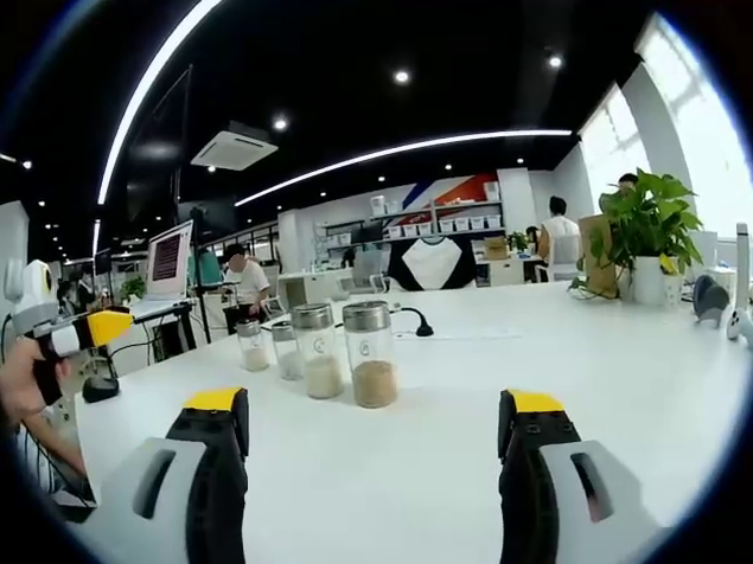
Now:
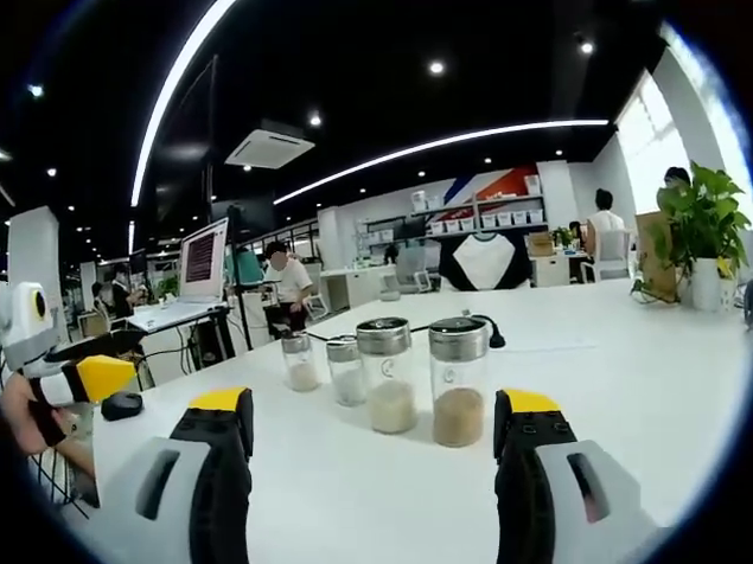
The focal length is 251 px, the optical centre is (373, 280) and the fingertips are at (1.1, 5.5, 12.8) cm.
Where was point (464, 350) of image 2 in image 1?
[368, 322]
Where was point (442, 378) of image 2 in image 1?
[359, 351]
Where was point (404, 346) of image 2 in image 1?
[327, 323]
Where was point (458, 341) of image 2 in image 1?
[363, 315]
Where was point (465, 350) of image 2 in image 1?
[369, 322]
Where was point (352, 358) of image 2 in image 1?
[291, 338]
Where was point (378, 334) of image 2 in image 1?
[306, 312]
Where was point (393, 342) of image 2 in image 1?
[317, 318]
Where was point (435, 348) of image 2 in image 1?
[347, 323]
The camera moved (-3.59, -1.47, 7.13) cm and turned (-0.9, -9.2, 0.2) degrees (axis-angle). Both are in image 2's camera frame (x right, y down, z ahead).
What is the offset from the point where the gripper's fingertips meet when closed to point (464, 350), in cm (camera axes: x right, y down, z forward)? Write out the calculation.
In image 1: (368, 322)
Lens distortion: too large to triangulate
Depth by eye ≈ 18.6 cm
Right of the camera ≈ 7.2 cm
Down from the camera ≈ 5.6 cm
Offset = (right, down, depth) − fingertips = (7.2, 5.6, 18.6) − (1.1, 5.5, 12.8) = (6.1, 0.1, 5.8) cm
Is that point where the fingertips would close? no
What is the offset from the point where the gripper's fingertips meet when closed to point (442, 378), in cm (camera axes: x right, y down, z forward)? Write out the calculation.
In image 1: (359, 351)
Lens distortion: too large to triangulate
Depth by eye ≈ 19.8 cm
Right of the camera ≈ 5.9 cm
Down from the camera ≈ 8.5 cm
Offset = (right, down, depth) − fingertips = (5.9, 8.5, 19.8) − (1.1, 5.5, 12.8) = (4.8, 3.0, 7.0) cm
Is that point where the fingertips would close? no
